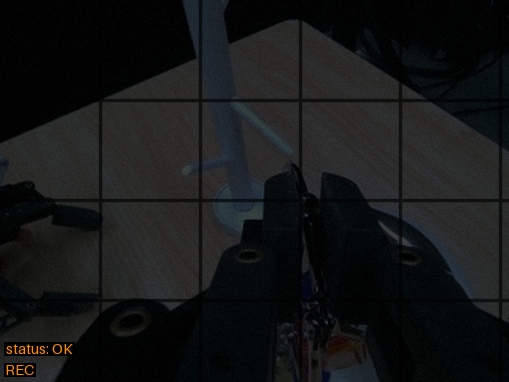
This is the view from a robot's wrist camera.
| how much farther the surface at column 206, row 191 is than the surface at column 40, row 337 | 7 cm |
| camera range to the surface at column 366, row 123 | 39 cm |
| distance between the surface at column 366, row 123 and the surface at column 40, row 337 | 38 cm |
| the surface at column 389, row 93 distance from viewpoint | 42 cm |
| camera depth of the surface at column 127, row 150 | 41 cm |
